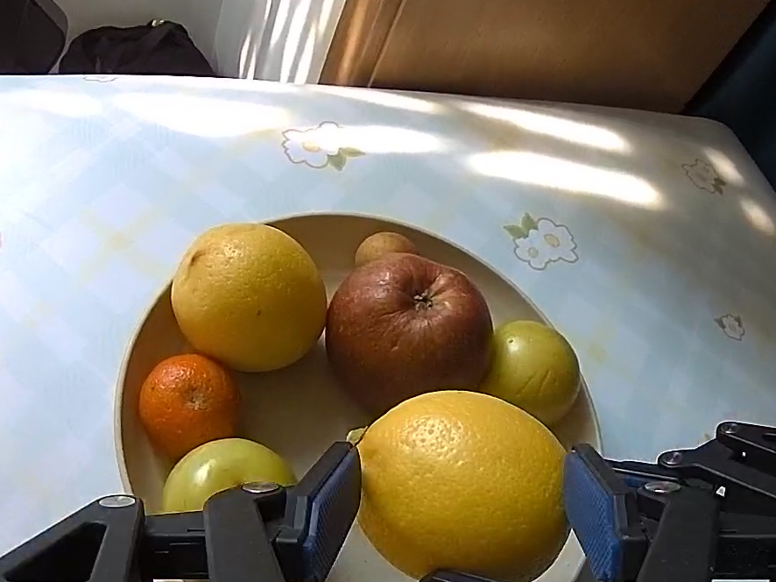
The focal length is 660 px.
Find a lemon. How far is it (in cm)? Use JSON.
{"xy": [463, 476], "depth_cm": 14.9}
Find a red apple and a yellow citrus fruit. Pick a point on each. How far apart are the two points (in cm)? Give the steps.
Red apple: pixel (405, 322), depth ≈ 23.6 cm
Yellow citrus fruit: pixel (244, 294), depth ≈ 21.9 cm
Difference in the image plane ≈ 5.6 cm
Depth difference = 23.6 - 21.9 = 1.7 cm
Distance = sqrt(difference in the image plane^2 + depth difference^2) = sqrt(5.6^2 + 1.7^2) = 5.9 cm
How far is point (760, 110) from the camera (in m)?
0.562
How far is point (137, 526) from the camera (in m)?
0.086
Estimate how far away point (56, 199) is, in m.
0.264
